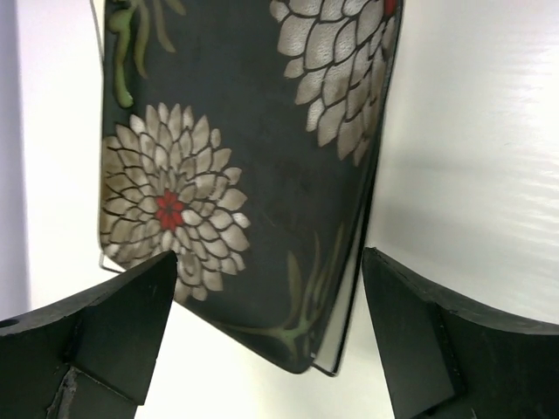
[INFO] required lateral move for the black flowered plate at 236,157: left
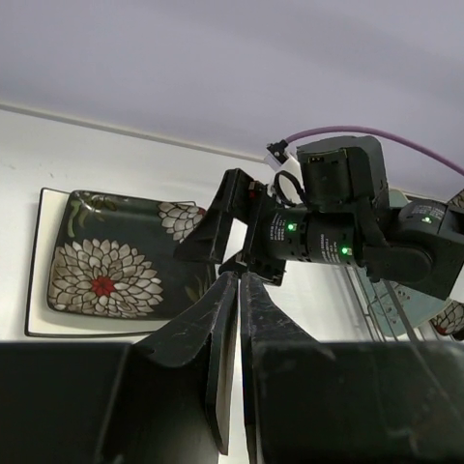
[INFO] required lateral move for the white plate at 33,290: left
